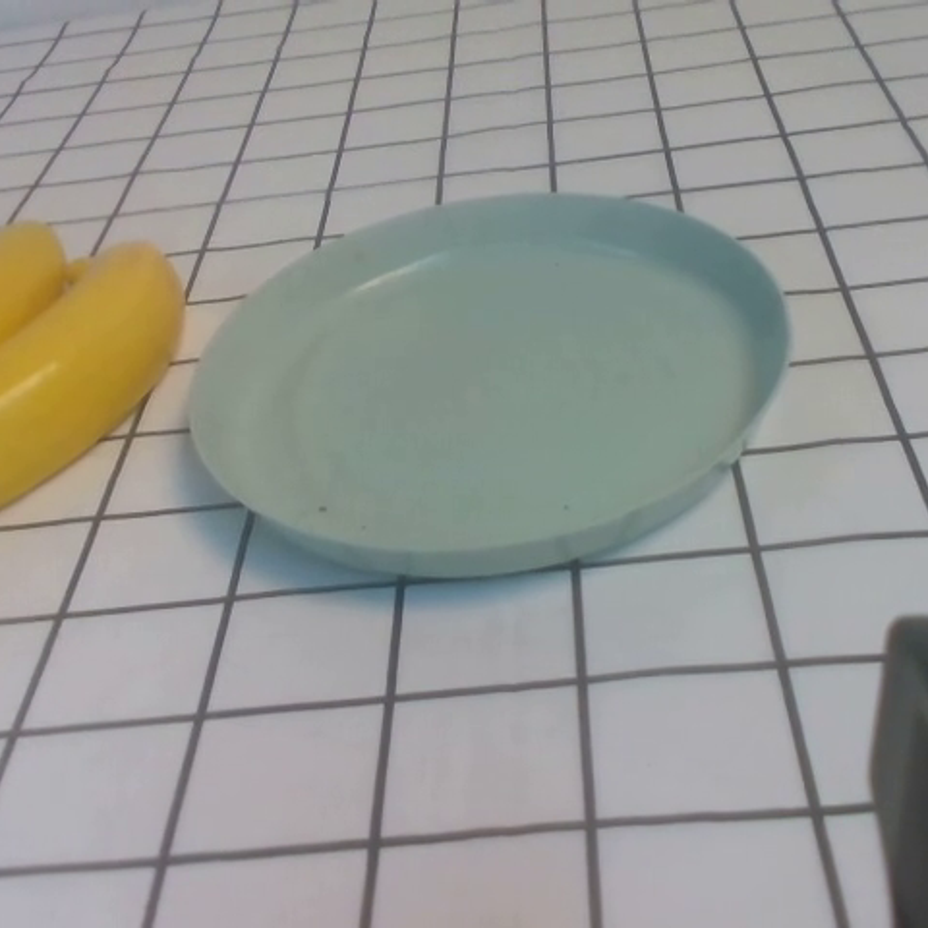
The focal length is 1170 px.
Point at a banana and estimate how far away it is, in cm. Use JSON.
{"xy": [51, 391], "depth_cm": 37.8}
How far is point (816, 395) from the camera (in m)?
0.38
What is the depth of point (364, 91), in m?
0.61
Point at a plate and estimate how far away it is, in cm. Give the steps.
Location: (497, 385)
Endpoints: (194, 439), (788, 334)
Apparent size = sqrt((788 - 194)**2 + (439 - 334)**2) = 603 px
True size ~ 19.2 cm
Depth = focal length * true size / apparent size = 1170 * 19.2 / 603 = 37.3 cm
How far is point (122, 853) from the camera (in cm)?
28.2
